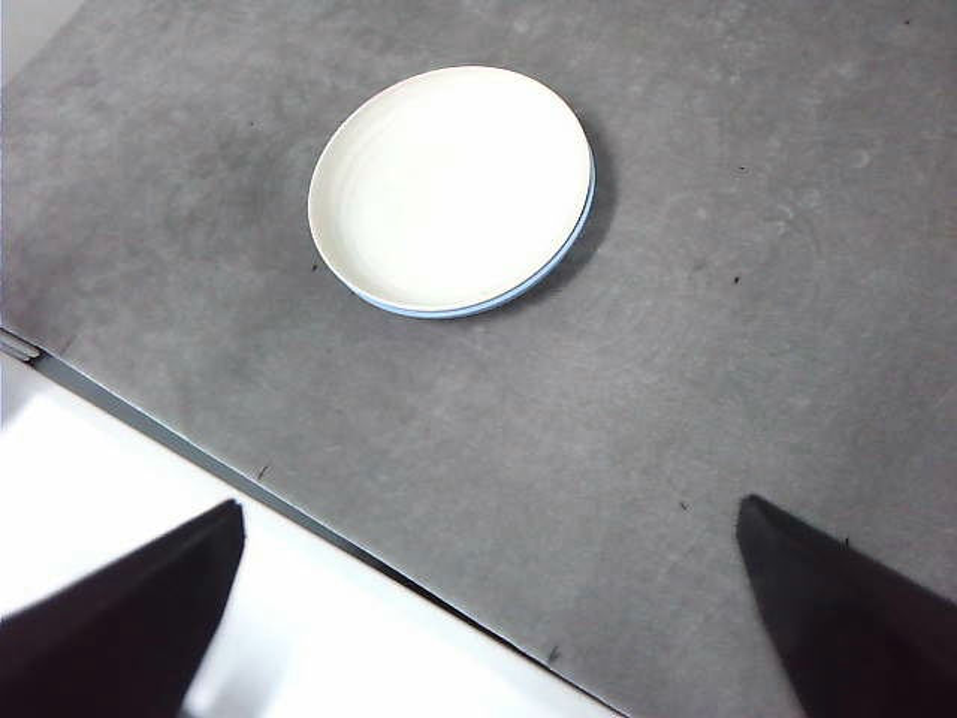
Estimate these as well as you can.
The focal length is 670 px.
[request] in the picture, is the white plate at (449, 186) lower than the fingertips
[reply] No.
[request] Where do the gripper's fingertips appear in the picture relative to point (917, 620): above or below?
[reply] Above.
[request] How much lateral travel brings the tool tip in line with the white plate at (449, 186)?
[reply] Left: 3.1 cm.
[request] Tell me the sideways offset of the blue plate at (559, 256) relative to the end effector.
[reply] Right: 4.5 cm.
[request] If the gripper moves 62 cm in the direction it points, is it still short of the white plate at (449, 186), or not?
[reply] No.
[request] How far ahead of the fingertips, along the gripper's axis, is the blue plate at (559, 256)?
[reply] 33.3 cm.
